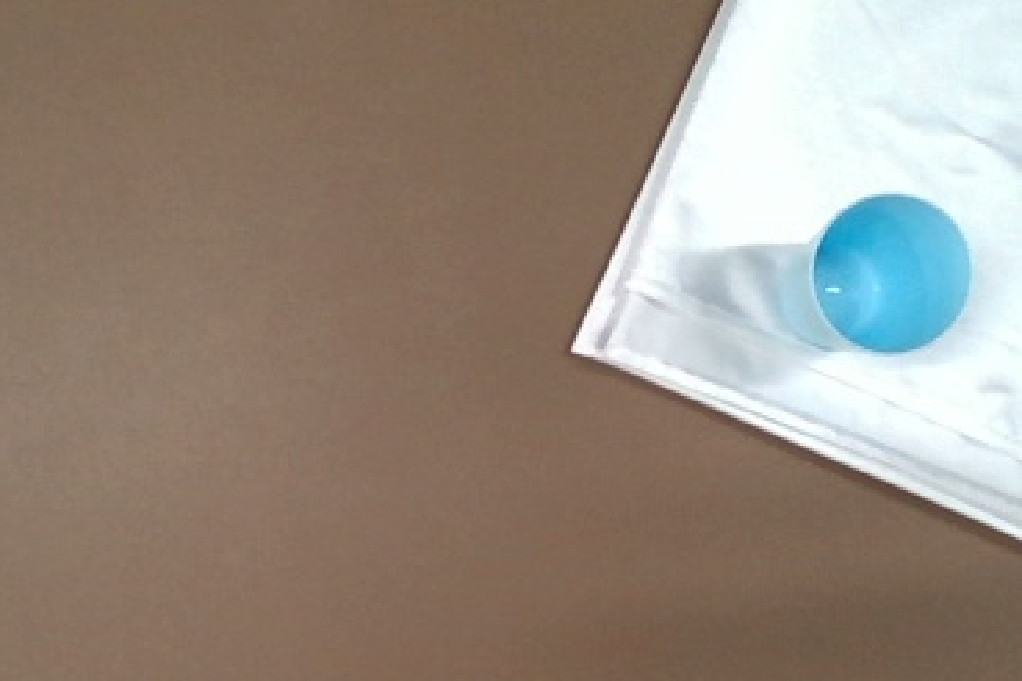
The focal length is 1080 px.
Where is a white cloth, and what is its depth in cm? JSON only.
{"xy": [990, 17], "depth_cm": 57.4}
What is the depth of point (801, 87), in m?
0.576
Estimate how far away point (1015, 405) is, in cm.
57.8
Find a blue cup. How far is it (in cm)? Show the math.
Position in the image: (890, 272)
Edges: (817, 310), (961, 238)
Apparent span = sqrt((961 - 817)**2 + (310 - 238)**2) = 161 px
Real span ~ 7.6 cm
Depth = focal length * real span / apparent span = 1080 * 7.6 / 161 = 51.0 cm
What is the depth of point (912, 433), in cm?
57.8
